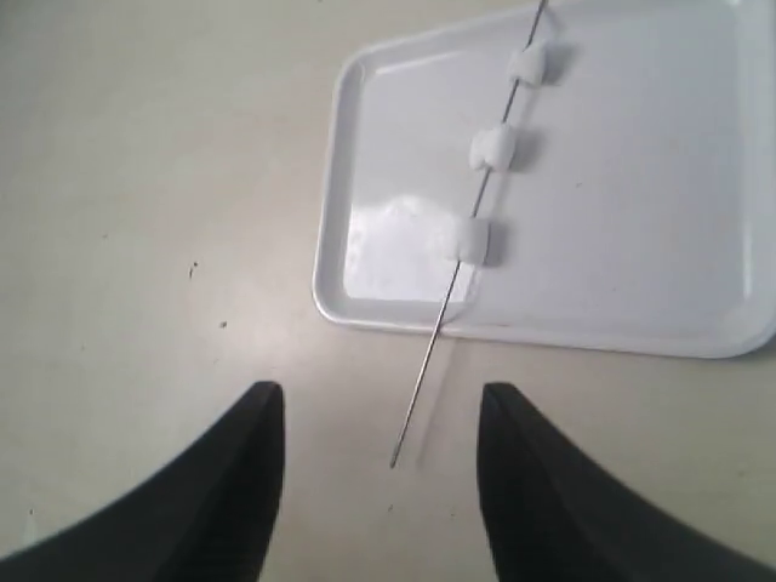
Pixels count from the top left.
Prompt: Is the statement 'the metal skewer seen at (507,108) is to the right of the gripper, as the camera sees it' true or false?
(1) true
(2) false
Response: 1

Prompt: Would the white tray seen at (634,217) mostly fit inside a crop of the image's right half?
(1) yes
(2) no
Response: 1

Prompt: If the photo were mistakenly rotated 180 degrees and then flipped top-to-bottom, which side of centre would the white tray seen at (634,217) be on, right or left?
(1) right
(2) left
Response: 2

